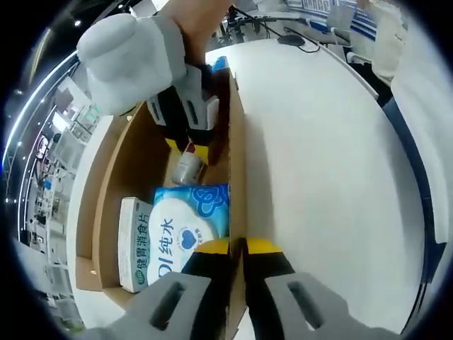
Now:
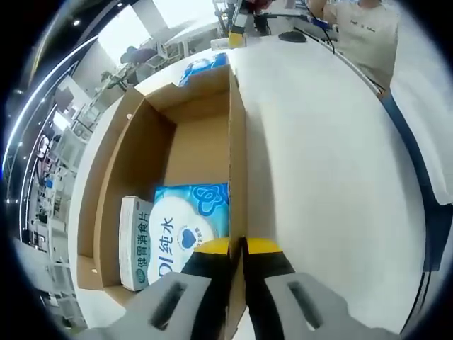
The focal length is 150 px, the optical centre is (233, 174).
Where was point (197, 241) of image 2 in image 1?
[197, 241]
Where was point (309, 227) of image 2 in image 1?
[308, 228]
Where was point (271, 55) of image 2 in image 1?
[270, 58]
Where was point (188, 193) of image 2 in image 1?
[188, 194]
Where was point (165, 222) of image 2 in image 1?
[165, 223]
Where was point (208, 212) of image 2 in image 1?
[208, 213]
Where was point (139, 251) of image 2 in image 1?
[139, 252]
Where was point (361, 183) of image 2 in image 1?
[359, 184]
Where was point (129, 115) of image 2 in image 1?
[129, 117]
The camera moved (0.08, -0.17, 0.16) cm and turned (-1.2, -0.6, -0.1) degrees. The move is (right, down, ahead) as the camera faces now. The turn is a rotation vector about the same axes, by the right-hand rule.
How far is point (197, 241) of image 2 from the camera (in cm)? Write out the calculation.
Same point in image 1: (197, 241)
Lens distortion: too large to triangulate
Depth by eye: about 10.9 cm
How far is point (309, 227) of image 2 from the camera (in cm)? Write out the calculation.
Same point in image 1: (308, 228)
Lens distortion: too large to triangulate
Depth by eye: about 14.2 cm
